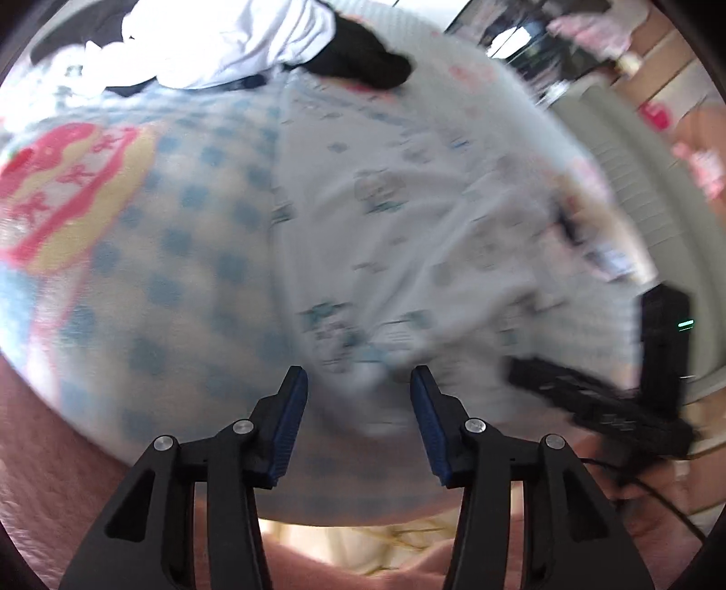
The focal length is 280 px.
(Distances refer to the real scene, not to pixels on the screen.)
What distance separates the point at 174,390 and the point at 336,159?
0.529 feet

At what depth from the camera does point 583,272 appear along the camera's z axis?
29.7 centimetres

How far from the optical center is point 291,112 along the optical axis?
0.175m

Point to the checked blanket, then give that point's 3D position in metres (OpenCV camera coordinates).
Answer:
(181, 272), at (-0.071, -0.012, 0.099)

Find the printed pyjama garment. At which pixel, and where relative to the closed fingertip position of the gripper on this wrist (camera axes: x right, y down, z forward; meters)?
(408, 235), offset (0.032, -0.074, 0.035)

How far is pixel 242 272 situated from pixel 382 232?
0.272 ft

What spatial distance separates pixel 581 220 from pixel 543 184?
0.347 feet

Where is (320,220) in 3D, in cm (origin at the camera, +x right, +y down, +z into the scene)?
(-1.9, -4.3, 14.4)

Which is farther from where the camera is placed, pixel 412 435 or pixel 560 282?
pixel 560 282

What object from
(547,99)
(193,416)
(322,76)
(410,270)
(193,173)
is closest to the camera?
(193,416)

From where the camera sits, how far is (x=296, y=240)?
0.436 ft

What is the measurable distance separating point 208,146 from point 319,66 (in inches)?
8.12

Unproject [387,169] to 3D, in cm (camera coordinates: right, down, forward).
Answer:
(2.2, -9.3, 18.1)

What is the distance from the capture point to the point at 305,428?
106 millimetres

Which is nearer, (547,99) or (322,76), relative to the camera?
(322,76)

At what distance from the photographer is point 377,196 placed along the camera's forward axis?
167mm

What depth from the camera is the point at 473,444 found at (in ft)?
0.218

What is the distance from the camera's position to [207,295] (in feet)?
0.338

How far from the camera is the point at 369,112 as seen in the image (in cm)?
22.7
